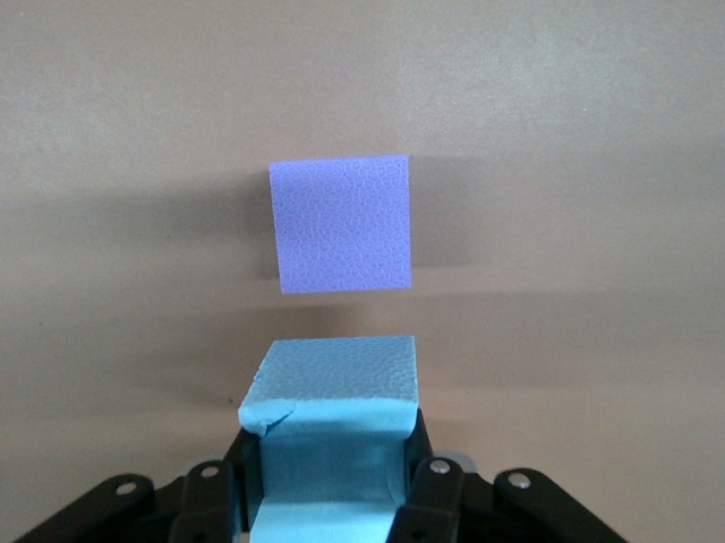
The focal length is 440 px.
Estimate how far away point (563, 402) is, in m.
0.275
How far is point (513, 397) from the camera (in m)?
0.275
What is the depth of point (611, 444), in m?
0.283
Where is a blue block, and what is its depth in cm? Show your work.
Position in the image: (331, 404)
Edges: (262, 439), (403, 439)
Span in pixels = 403 - 262 = 141 px
True span ≈ 4.5 cm
Depth = focal length · true span / span in pixels = 440 · 4.5 / 141 = 14.0 cm
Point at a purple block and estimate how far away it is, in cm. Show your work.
Position in the image: (341, 208)
Edges: (276, 228), (409, 221)
Span in pixels = √((409 - 276)² + (228 - 221)²) = 133 px
True span ≈ 5.6 cm
Depth = focal length · true span / span in pixels = 440 · 5.6 / 133 = 18.5 cm
